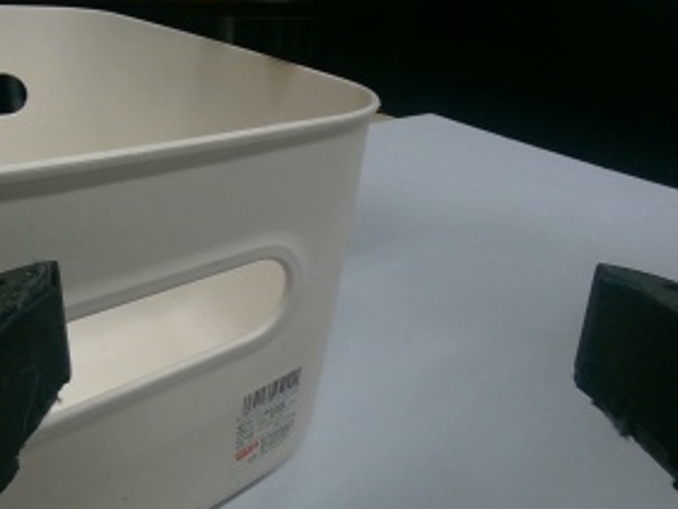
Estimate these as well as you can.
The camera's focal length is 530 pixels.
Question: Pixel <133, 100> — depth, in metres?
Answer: 0.290 m

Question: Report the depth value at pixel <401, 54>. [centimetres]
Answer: 94.1 cm

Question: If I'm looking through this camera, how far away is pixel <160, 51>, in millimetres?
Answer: 261 mm

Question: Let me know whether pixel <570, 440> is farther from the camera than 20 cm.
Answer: Yep

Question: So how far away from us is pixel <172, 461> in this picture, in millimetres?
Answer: 165 mm

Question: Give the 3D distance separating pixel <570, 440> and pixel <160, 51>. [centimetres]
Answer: 28.1 cm

